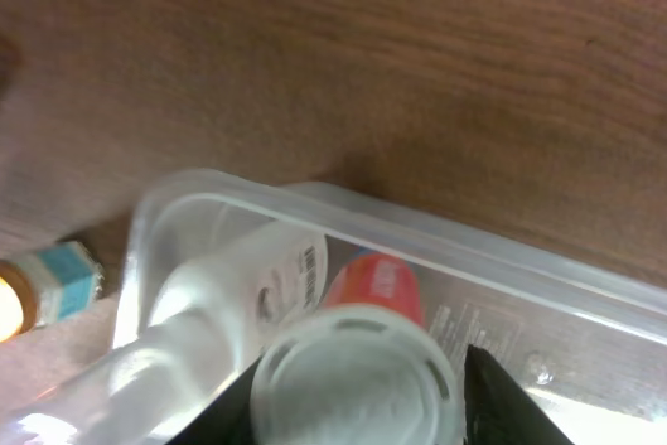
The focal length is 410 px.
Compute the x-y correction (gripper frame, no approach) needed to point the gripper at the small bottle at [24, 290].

left: 6.3 inches, down: 1.5 inches

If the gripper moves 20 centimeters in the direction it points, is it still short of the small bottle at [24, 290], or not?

no

